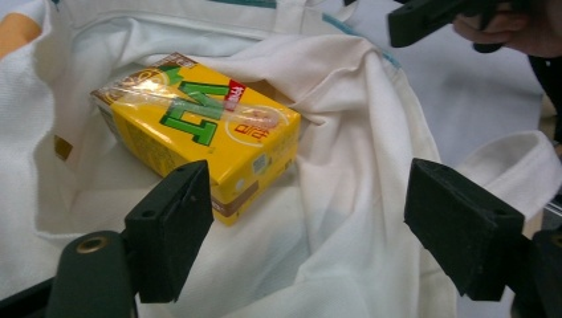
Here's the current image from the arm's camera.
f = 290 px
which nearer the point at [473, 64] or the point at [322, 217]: The point at [322, 217]
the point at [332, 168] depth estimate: 20 cm
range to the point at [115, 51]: 22 cm
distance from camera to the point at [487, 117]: 27 cm
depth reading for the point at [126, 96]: 17 cm
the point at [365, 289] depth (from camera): 13 cm
